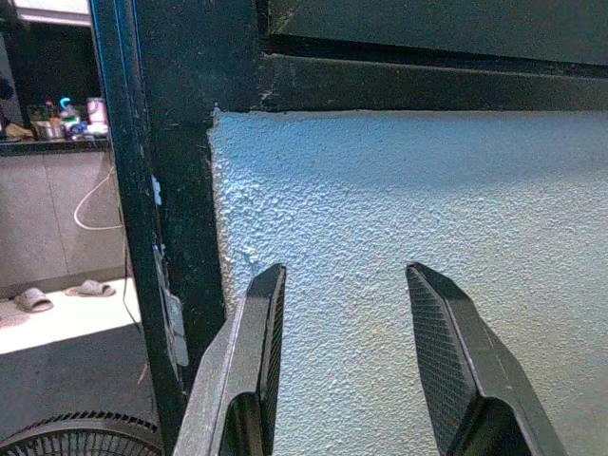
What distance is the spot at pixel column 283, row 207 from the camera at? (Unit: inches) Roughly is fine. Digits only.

8

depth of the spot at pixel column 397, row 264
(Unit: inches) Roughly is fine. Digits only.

10

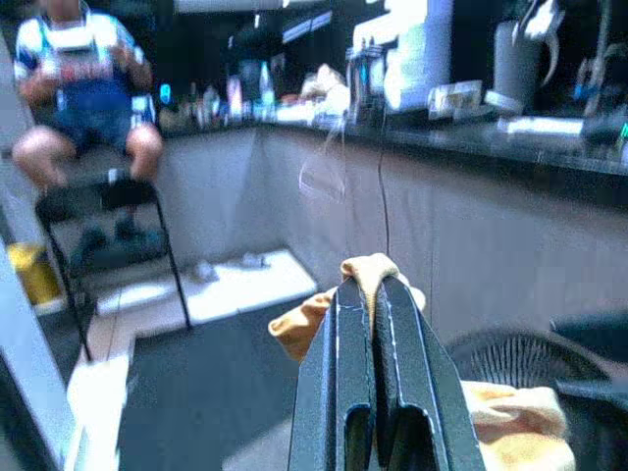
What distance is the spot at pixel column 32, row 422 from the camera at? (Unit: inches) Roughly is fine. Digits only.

34

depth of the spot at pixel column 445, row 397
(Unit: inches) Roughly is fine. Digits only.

3

